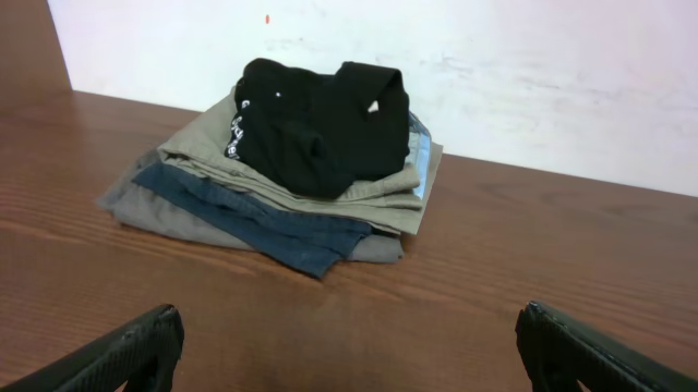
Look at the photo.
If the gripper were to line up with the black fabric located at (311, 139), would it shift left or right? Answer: left
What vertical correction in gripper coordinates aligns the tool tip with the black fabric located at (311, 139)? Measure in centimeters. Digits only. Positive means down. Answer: 3
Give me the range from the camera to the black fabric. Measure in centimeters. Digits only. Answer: 34
